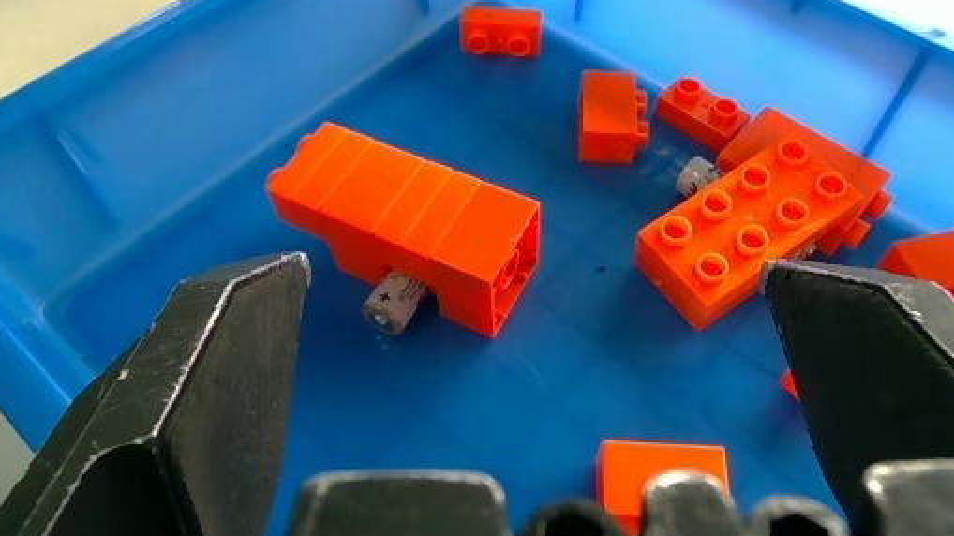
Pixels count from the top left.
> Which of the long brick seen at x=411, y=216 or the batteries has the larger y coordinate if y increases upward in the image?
the long brick
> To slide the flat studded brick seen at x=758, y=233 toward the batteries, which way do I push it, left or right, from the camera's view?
left
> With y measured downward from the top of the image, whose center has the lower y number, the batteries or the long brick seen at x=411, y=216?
the long brick
